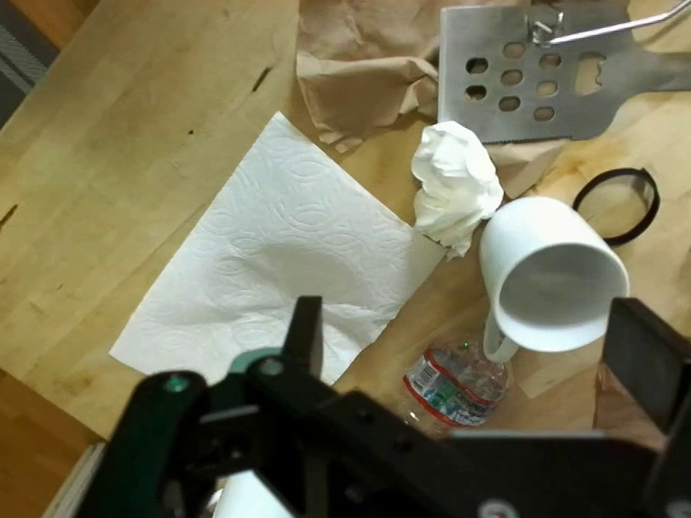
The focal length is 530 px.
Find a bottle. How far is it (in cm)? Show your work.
Location: (453, 387)
Edges: (416, 362), (487, 417)
Span in the image = √((487 − 416)² + (417 − 362)²) = 90 px
Actual span ≈ 7.2 cm
Depth = focal length × actual span ÷ span in the image = 530 × 7.2 ÷ 90 = 42.4 cm
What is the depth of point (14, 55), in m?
1.179
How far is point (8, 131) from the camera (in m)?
0.393
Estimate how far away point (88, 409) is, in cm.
51.8
